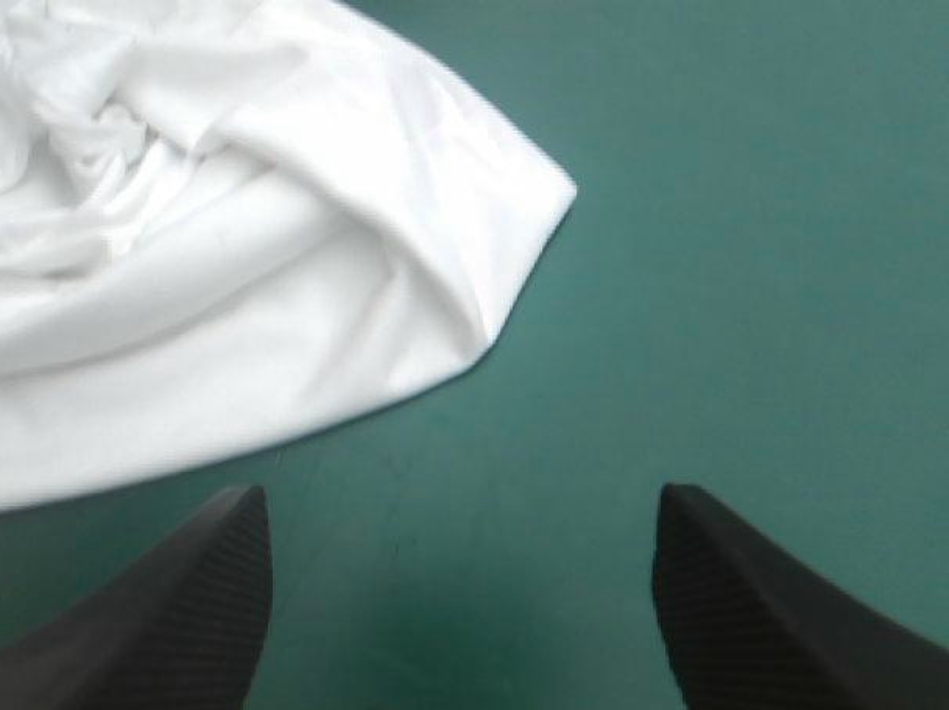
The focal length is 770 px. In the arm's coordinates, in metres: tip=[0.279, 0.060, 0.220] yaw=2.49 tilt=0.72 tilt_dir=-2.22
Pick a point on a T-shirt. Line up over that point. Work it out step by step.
T-shirt: pixel (186, 234)
Where the gripper would land: (449, 583)
Offset right in the picture ≈ -0.090 m
Offset up in the picture ≈ 0.108 m
Picture right, in the arm's axes = (cos(yaw), sin(yaw)) = (cos(2.49), sin(2.49)) = (-0.795, 0.606)
Picture up, in the arm's axes = (-sin(yaw), cos(yaw)) = (-0.606, -0.795)
Move = offset right * picture right + offset up * picture up = -0.090 * (-0.795, 0.606) + 0.108 * (-0.606, -0.795) = (0.006, -0.140) m
Target = tip + move = (0.279, 0.060) + (0.006, -0.140) = (0.285, -0.080) m
Length of the move = sqrt(0.006^2 + (-0.140)^2) = 0.140 m
Lined up before moving (within 0.02 m)? 0.140 >= 0.02, so no
